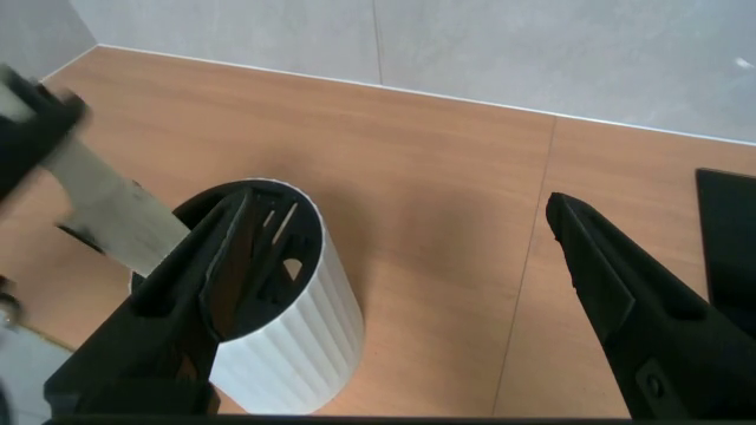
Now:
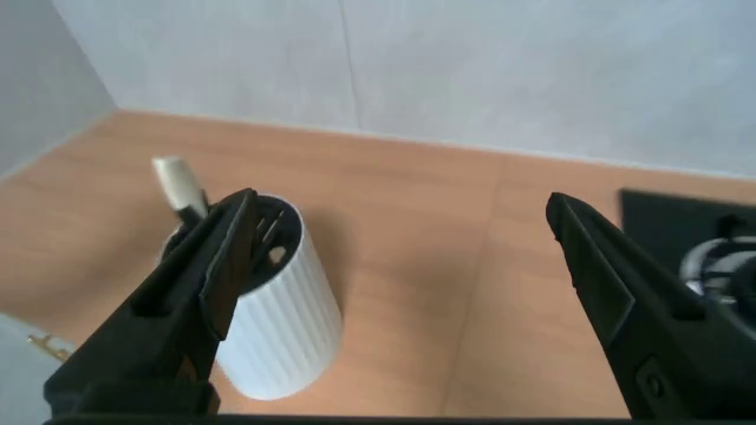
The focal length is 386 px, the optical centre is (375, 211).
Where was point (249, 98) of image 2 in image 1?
[250, 40]
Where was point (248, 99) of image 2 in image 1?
[249, 42]
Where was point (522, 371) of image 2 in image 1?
[583, 398]
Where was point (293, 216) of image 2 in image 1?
[310, 214]
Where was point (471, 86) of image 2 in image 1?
[524, 34]
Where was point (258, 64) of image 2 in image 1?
out of view
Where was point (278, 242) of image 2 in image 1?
[292, 251]
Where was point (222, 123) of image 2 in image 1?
[219, 69]
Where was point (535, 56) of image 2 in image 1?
out of view
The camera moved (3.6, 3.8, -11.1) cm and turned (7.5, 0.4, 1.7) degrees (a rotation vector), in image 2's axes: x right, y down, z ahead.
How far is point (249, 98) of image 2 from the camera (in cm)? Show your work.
Same point in image 1: (250, 40)
Lens distortion: small
Corrected for the turn = (250, 40) rotated by (-7.5, -0.4, -1.7) degrees = (249, 101)
Shift in y = 101 - 98 = 3 px, too small to triangulate
Depth by eye ≈ 96.2 cm
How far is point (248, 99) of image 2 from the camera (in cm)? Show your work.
Same point in image 1: (249, 42)
Lens distortion: small
Corrected for the turn = (249, 42) rotated by (-7.5, -0.4, -1.7) degrees = (248, 103)
Shift in y = 103 - 99 = 4 px, too small to triangulate
Depth by eye ≈ 96.6 cm
